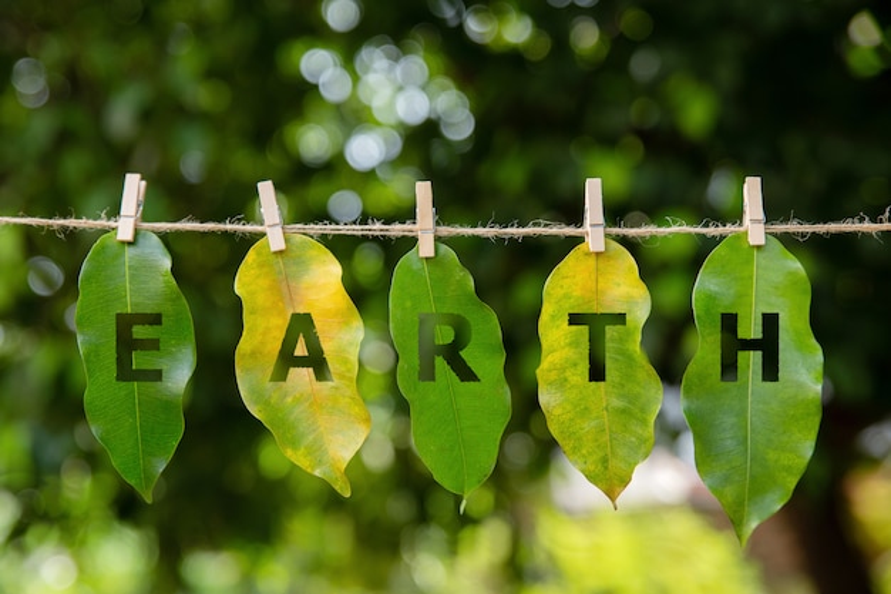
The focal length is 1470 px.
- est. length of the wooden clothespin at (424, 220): 30 millimeters.
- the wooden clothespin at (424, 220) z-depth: 582 millimeters.
